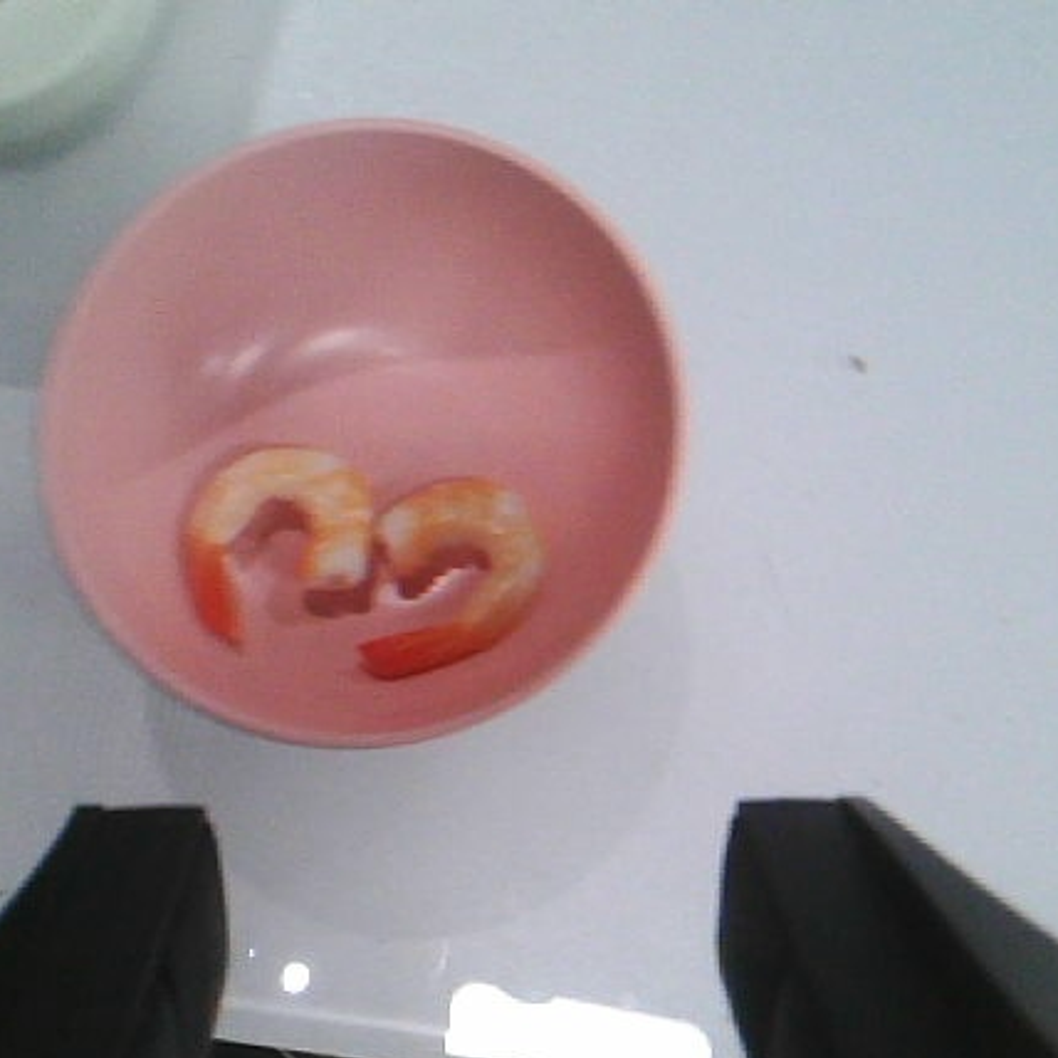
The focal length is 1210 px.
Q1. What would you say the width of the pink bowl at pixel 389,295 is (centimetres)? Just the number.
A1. 13.8

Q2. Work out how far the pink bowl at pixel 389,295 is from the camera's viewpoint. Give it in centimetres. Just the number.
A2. 30.2

